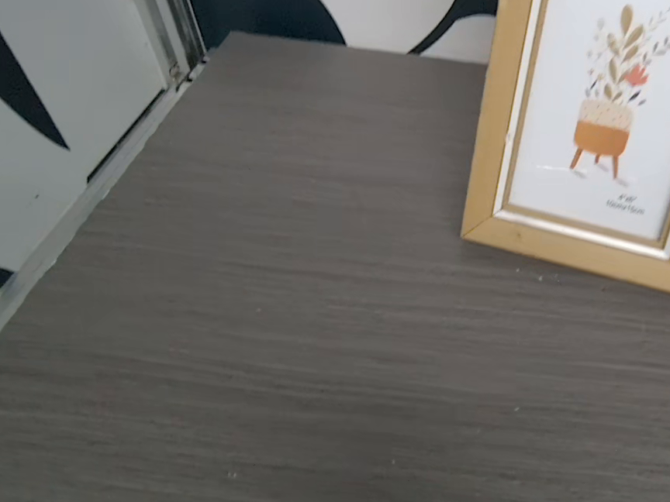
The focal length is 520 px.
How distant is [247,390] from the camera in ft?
0.904

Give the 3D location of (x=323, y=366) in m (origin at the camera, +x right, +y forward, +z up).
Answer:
(-0.002, 0.276, -0.055)

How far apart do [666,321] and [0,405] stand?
0.339m

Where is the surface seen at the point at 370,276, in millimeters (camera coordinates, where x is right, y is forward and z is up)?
(24, 310, -14)

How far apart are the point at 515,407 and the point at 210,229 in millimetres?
212

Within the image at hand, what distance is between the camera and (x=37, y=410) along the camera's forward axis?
287mm

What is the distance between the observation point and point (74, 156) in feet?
1.545

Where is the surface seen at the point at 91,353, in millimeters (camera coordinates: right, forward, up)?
(-116, 306, -49)

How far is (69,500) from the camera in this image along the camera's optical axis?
0.255 m

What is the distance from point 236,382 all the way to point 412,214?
0.463 ft

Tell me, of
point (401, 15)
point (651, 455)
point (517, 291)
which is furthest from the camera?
point (401, 15)

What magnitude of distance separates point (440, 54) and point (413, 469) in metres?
0.358

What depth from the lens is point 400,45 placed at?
0.483m

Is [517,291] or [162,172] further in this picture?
[162,172]

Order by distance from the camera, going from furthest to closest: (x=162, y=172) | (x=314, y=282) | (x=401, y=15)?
(x=401, y=15) → (x=162, y=172) → (x=314, y=282)

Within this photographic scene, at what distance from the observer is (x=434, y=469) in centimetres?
23.2

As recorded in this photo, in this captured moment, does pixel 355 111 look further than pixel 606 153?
Yes

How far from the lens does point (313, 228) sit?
0.342 m

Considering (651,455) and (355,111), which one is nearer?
(651,455)

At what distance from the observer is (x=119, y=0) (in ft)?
1.622

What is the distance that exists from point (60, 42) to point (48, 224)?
127mm

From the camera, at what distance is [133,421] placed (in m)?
0.274

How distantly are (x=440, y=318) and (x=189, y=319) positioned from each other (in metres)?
0.134
